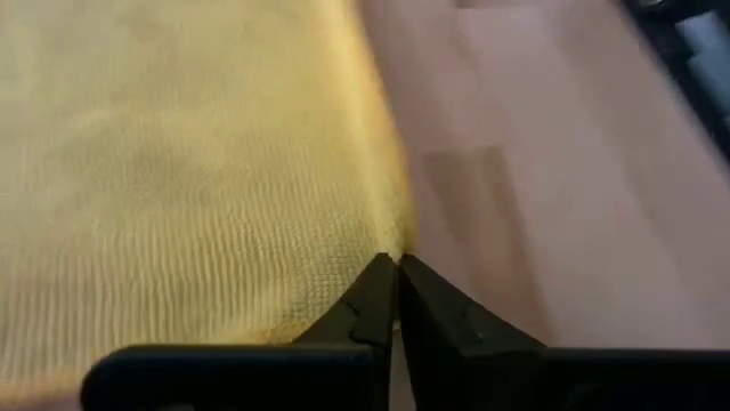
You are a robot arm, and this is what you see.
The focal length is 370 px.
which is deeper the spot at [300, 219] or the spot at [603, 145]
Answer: The spot at [603, 145]
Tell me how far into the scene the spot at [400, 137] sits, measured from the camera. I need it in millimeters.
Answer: 129 millimetres
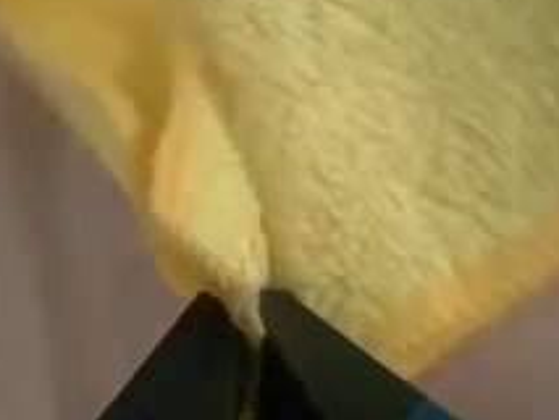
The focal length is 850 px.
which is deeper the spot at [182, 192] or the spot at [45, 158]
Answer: The spot at [45, 158]
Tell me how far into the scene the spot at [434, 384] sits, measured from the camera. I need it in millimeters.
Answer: 114 millimetres
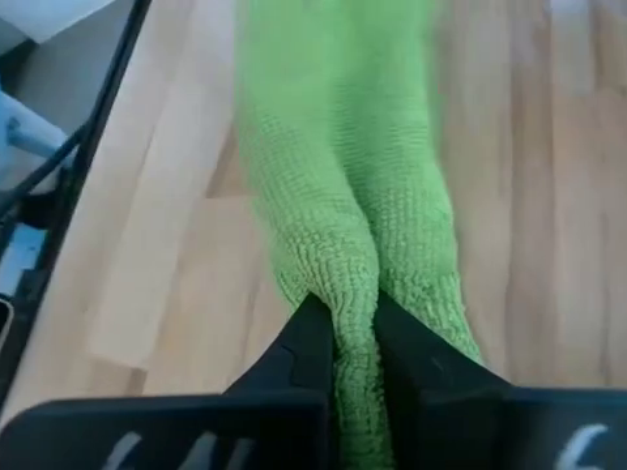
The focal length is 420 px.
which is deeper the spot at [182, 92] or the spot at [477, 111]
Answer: The spot at [182, 92]
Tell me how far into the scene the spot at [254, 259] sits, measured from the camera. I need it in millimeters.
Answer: 125 millimetres
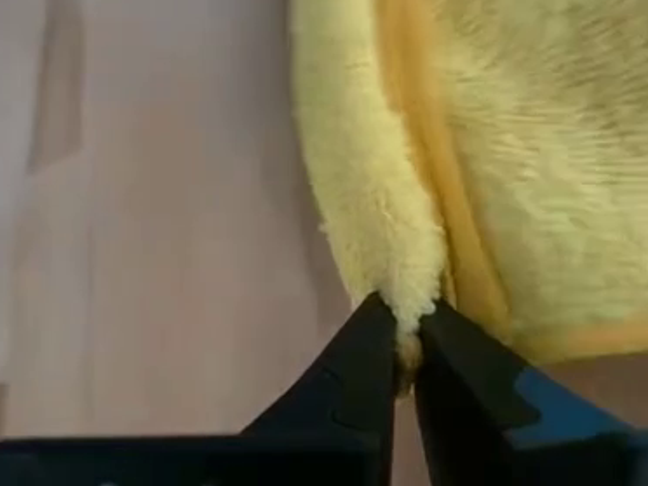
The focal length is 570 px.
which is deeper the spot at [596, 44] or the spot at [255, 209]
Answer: The spot at [255, 209]
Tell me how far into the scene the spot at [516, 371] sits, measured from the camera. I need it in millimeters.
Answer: 72 millimetres
